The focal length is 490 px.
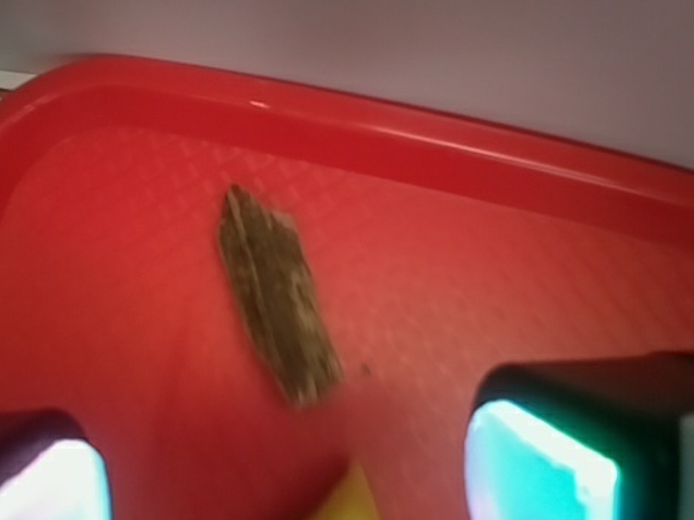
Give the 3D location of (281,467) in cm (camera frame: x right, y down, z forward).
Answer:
(-1.9, 6.2, 14.5)

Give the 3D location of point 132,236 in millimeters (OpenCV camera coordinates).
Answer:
(-71, -8, 157)

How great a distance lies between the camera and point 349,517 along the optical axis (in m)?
0.123

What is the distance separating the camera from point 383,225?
16.6 cm

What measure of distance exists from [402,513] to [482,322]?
0.063 m

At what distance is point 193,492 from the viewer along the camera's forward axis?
14.2cm

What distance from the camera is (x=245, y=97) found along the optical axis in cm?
16.0

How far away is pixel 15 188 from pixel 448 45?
150mm

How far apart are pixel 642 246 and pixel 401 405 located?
9.9 cm

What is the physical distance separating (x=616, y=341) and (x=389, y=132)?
9.9 cm

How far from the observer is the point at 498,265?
16.5 centimetres

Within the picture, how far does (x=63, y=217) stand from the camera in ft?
0.512

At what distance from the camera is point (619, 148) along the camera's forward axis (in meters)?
0.169

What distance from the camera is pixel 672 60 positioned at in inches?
5.22

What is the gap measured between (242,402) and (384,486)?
4.9cm

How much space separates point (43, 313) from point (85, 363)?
0.073 feet

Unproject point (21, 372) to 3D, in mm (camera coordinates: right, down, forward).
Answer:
(-103, 37, 144)

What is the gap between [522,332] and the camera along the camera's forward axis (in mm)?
161
